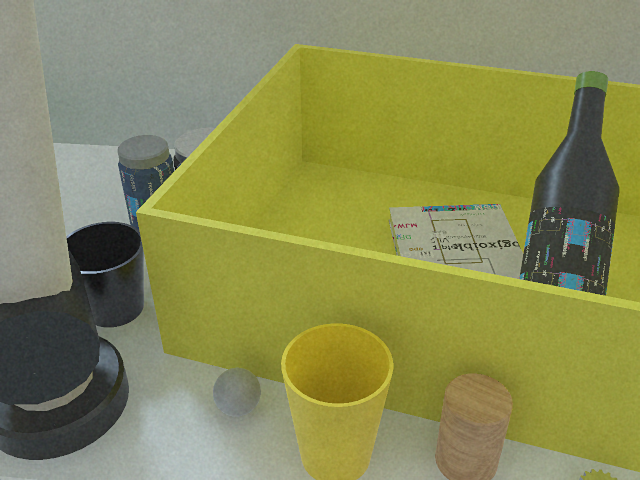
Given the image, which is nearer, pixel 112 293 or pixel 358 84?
pixel 112 293

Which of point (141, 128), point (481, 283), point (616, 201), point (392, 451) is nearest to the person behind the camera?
point (481, 283)

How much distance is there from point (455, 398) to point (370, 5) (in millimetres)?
654

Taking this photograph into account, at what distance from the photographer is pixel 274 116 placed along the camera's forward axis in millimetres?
835

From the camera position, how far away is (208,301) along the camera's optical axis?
62.0cm

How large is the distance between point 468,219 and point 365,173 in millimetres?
181

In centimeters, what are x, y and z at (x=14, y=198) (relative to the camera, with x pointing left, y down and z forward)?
(20.8, -2.8, 46.8)

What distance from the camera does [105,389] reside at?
60.3 centimetres

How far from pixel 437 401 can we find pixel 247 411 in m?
0.17

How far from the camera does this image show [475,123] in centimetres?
86.2

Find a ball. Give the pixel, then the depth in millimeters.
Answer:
(236,392), 596 millimeters

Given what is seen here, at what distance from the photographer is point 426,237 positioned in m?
0.80

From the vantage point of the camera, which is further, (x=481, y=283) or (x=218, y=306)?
(x=218, y=306)

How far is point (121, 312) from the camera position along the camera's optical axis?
2.308 ft

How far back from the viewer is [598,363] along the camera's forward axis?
521 millimetres

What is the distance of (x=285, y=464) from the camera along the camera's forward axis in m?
0.58

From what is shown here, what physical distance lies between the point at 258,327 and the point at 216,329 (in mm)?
46

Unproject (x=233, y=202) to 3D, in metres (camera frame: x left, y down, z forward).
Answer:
(0.096, -0.041, 0.761)
